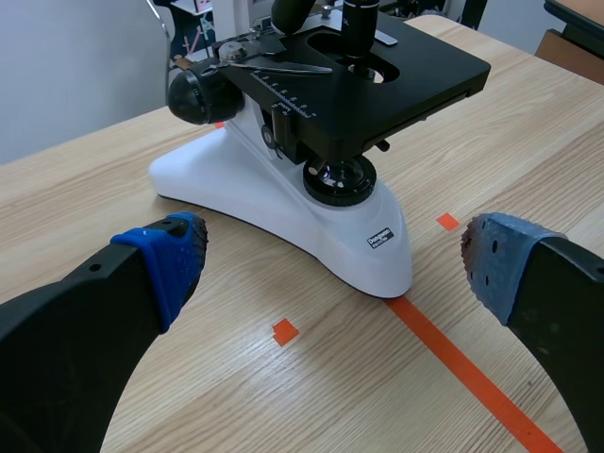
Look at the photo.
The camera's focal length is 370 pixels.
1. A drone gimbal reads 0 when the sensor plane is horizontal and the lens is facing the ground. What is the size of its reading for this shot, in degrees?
40 degrees.
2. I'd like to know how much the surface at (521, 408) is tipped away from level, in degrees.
0 degrees.
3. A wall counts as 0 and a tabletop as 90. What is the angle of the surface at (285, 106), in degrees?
82 degrees.
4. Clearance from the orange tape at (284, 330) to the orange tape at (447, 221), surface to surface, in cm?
19.7 centimeters.
